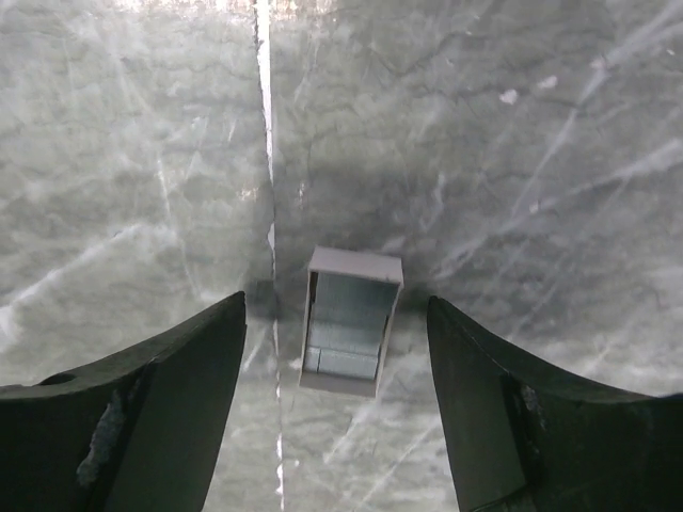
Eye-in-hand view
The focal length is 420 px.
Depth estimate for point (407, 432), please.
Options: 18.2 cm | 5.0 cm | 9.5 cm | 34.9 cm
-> 18.2 cm
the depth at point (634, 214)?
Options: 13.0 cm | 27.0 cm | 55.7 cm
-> 13.0 cm
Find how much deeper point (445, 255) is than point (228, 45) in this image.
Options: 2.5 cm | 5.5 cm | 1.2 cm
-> 2.5 cm
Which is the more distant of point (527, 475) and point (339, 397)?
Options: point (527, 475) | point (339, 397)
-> point (339, 397)
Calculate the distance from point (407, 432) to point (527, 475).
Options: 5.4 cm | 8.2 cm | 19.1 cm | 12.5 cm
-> 12.5 cm
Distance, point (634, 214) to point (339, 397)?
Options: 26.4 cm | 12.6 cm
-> 12.6 cm
